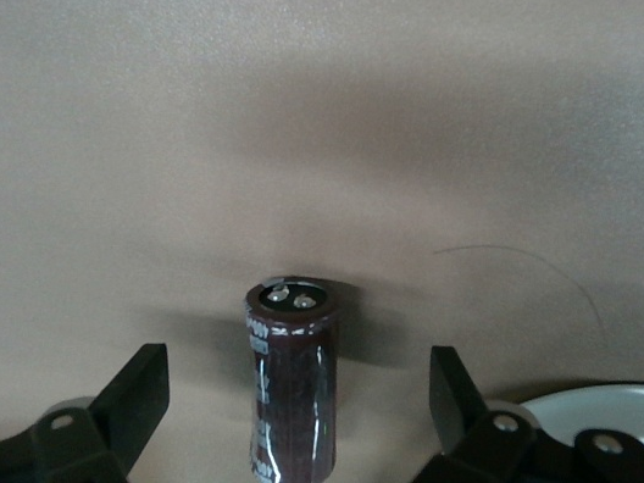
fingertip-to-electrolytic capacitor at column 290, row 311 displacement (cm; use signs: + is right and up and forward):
-0.1, +3.0, -2.2
